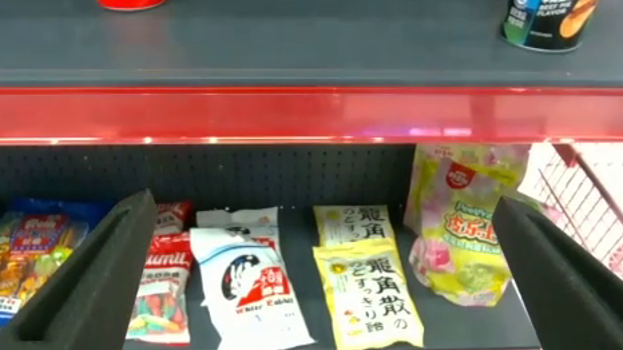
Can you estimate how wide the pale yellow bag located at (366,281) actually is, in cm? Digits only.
11
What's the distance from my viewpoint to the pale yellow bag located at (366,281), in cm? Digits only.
63
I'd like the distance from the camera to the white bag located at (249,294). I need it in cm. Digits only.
58
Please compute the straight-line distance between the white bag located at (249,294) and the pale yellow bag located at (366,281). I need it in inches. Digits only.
7
